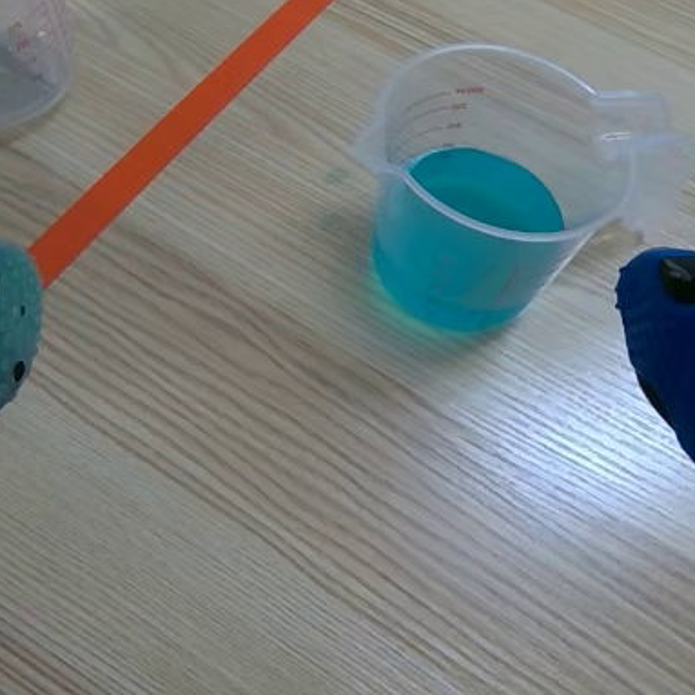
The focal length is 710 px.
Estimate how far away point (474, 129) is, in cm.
30.1
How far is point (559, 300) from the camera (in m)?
0.320
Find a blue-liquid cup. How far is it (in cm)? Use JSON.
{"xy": [499, 158], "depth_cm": 31.0}
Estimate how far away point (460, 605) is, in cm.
25.5
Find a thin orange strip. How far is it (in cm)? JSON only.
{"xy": [107, 196], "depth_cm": 32.1}
